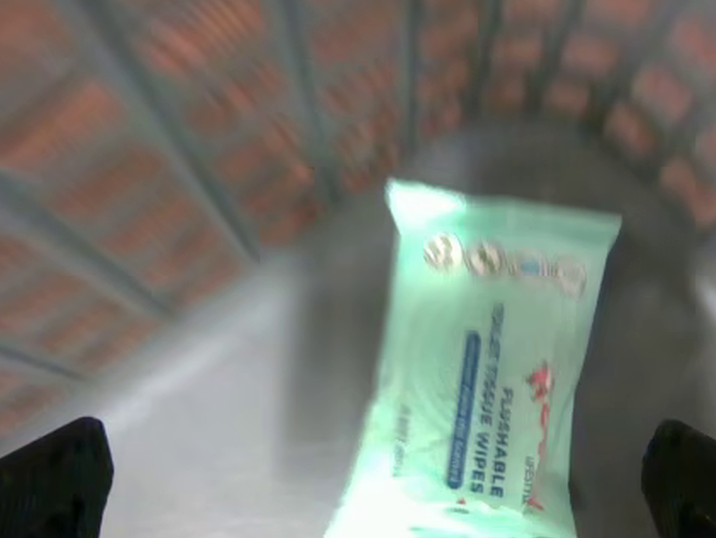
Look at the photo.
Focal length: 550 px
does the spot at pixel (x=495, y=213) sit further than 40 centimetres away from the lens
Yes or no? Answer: no
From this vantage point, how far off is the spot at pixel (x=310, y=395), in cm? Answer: Roughly 20 centimetres.
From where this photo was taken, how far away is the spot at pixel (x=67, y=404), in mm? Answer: Looks like 197 millimetres.
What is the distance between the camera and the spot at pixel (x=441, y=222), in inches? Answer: I'd estimate 9 inches.
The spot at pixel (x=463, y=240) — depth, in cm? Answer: 21 centimetres or so.
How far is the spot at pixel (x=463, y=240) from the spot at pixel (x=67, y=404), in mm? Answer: Estimated: 156 millimetres.
